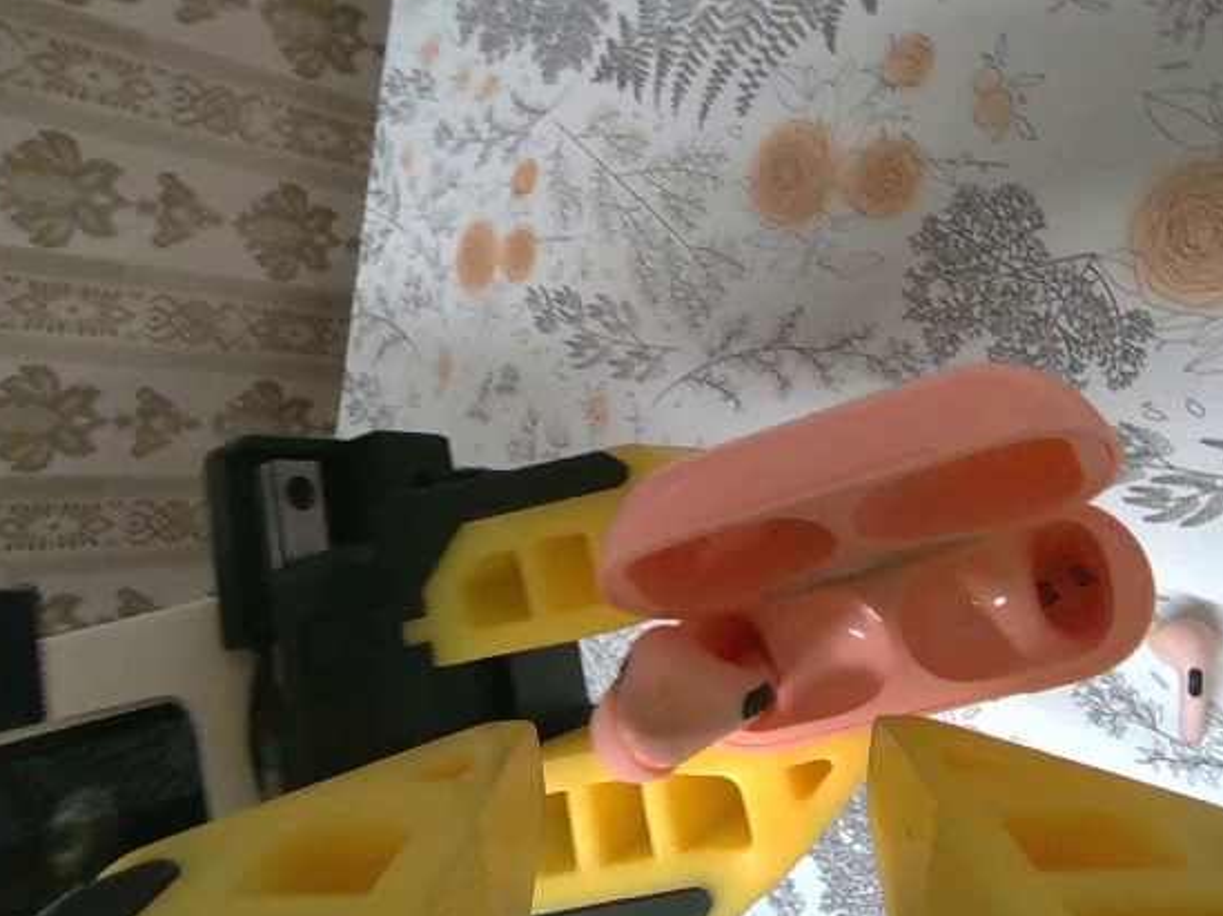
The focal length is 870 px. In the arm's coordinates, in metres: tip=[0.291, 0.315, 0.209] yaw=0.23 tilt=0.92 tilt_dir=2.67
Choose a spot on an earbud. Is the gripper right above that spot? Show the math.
Earbud: at (1181, 642)
Where the gripper would land: (815, 724)
Error right in the image ≈ -0.006 m, after correcting for the viewing angle (in raw pixels, the point is right of the landing spot)
Error up in the image ≈ -0.010 m, after correcting for the viewing angle (in raw pixels, the point is above the landing spot)
Image right, in the arm's axes = (cos(yaw), sin(yaw)) = (cos(0.23), sin(0.23)) = (0.974, 0.228)
Image up, in the arm's axes = (-sin(yaw), cos(yaw)) = (-0.228, 0.974)
Move = error right · image right + error up · image up = -0.006 · (0.974, 0.228) + (-0.010) · (-0.228, 0.974) = (-0.004, -0.011) m
New position = tip + move = (0.291, 0.315) + (-0.004, -0.011) = (0.287, 0.304) m
Length of the move = √((-0.004)² + (-0.011)²) = 0.012 m
Lined up (within 0.02 m)? 0.012 < 0.02, so yes
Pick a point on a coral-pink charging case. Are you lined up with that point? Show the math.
Coral-pink charging case: at (903, 547)
Where the gripper would land: (815, 724)
Error right in the image ≈ 0.011 m
Error up in the image ≈ 0.022 m
Image right, in the arm's axes = (cos(yaw), sin(yaw)) = (cos(0.23), sin(0.23)) = (0.974, 0.228)
Image up, in the arm's axes = (-sin(yaw), cos(yaw)) = (-0.228, 0.974)
Move = error right · image right + error up · image up = 0.011 · (0.974, 0.228) + 0.022 · (-0.228, 0.974) = (0.006, 0.024) m
New position = tip + move = (0.291, 0.315) + (0.006, 0.024) = (0.297, 0.339) m
Length of the move = √(0.006² + 0.024²) = 0.025 m
Lined up (within 0.02 m)? 0.025 ≥ 0.02, so no
